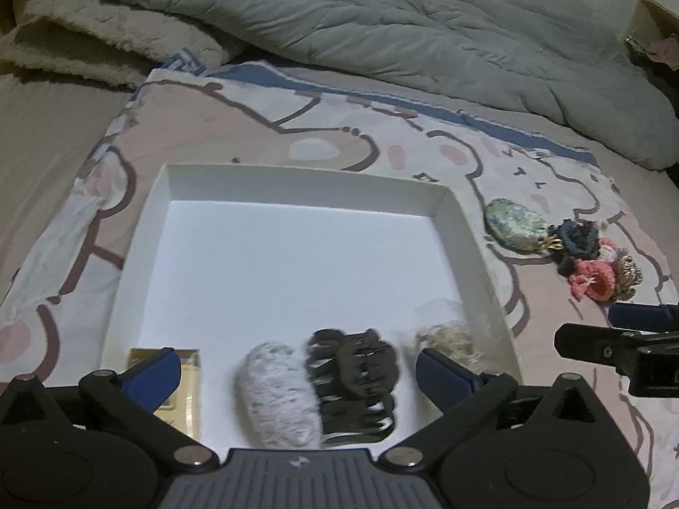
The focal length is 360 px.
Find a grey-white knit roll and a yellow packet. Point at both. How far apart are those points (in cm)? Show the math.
Grey-white knit roll: at (279, 397), depth ≈ 22.1 cm
Yellow packet: at (188, 392), depth ≈ 22.9 cm
Difference across the image ≈ 6.4 cm
Depth difference = 22.9 - 22.1 = 0.8 cm
Distance = √(difference across the image² + depth difference²) = √(6.4² + 0.8²) = 6.4 cm
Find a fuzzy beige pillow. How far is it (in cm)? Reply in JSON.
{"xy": [107, 38], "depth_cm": 44.0}
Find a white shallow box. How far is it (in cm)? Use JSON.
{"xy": [146, 225], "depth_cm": 29.7}
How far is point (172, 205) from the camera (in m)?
0.362
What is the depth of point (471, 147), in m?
0.505
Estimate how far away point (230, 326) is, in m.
0.293
